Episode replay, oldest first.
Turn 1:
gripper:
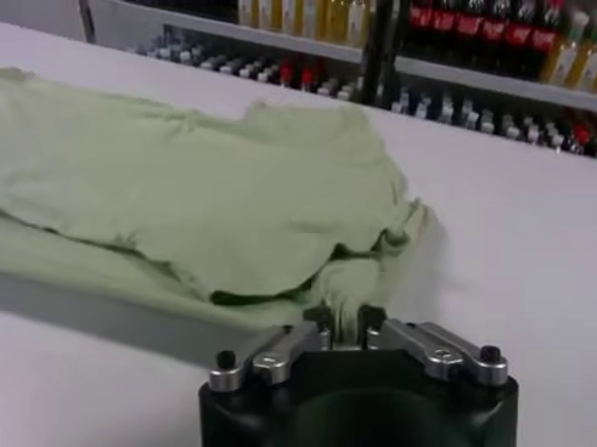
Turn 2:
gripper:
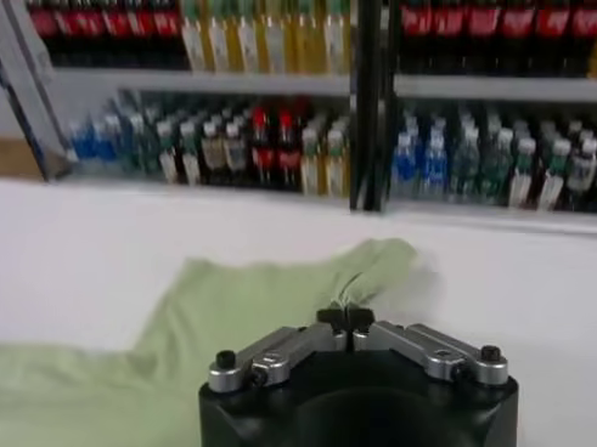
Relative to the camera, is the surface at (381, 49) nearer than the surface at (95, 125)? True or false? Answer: true
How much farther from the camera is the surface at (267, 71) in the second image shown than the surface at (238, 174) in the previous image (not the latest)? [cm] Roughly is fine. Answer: 63
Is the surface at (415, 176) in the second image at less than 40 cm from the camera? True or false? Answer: false
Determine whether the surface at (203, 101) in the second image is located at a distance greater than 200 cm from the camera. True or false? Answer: false
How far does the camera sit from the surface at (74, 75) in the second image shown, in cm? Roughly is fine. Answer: 116
